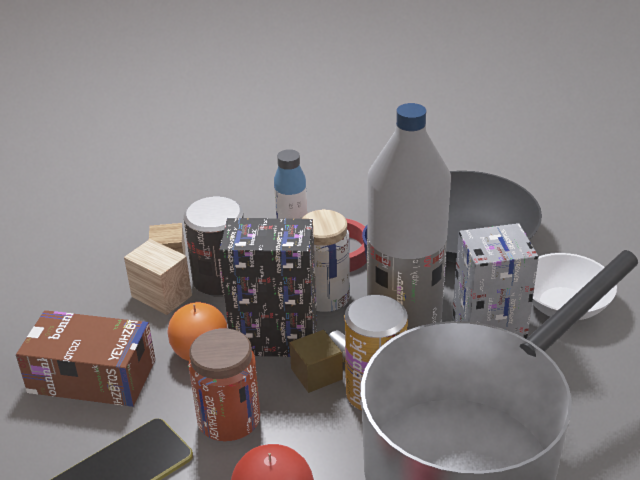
The estimated depth of the jar located at x=224, y=384 from the camera is 95.5 centimetres.
Checking the bottle located at x=290, y=186 against point x=145, y=160, the farther from the camera turns out to be point x=145, y=160.
Comparing point x=155, y=82 with the can located at x=207, y=240, the object at greater depth is point x=155, y=82.
In the comparison between point x=263, y=221 and point x=554, y=48, the closer to the camera is point x=263, y=221.
Point x=250, y=312 sits 107.4 centimetres from the camera.
Point x=279, y=323 sits 108.2 centimetres from the camera.
The real-world distance between the bottle located at x=290, y=186 and the jar located at x=224, y=384 is approximately 37.3 centimetres.
The real-world distance between point x=145, y=160 and the can located at x=207, y=240 is approximately 37.8 centimetres.
